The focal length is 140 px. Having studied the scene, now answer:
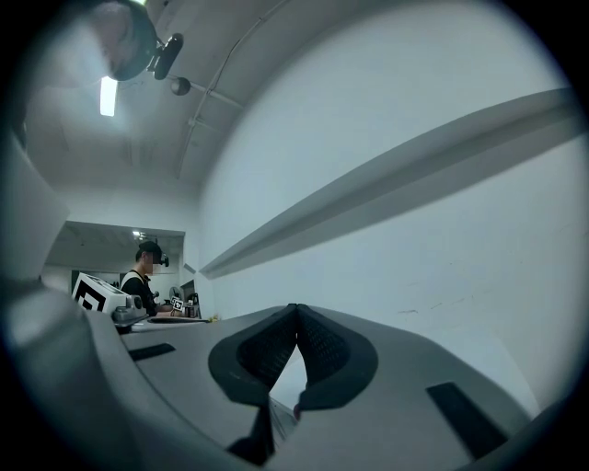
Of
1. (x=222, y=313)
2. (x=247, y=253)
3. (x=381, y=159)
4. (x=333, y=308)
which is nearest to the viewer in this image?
(x=381, y=159)

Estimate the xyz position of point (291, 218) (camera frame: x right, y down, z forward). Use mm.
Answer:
(-22, -81, 696)

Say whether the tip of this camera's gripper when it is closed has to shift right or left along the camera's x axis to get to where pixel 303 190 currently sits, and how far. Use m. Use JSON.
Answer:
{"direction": "right", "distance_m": 0.037}

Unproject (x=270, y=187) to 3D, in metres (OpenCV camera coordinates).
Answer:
(-0.131, -0.244, 0.689)

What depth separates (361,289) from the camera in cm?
50.6

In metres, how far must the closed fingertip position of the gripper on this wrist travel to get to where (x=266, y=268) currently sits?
0.86

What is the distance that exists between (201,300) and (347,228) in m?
2.25

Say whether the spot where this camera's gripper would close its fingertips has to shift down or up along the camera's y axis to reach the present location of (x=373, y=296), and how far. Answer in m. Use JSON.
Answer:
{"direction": "down", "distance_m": 0.186}

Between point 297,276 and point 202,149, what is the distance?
2.45 meters

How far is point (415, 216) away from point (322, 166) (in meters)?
0.38

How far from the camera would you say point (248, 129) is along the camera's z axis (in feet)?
3.39

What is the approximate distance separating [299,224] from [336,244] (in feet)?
0.80

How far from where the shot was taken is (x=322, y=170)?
479mm

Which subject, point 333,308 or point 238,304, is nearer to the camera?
point 333,308

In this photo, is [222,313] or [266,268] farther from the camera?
[222,313]

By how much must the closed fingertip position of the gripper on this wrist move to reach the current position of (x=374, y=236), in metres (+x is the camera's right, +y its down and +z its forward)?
(0.309, -0.044, 0.388)

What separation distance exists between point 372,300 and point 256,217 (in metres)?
0.69

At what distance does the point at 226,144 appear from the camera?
1.43 m

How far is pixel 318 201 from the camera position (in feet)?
1.88

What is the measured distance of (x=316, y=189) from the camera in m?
0.49

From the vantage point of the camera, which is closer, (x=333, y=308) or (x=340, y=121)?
(x=340, y=121)

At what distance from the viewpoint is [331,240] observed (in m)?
0.62

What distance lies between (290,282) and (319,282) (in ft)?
0.65

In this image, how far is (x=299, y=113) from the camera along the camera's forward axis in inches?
23.21

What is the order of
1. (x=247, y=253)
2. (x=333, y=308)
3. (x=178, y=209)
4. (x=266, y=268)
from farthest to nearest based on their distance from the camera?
(x=178, y=209) → (x=247, y=253) → (x=266, y=268) → (x=333, y=308)

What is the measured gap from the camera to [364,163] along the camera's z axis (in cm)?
37.7

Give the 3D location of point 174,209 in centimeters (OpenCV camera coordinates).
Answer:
(-212.5, -44.4, 197.1)
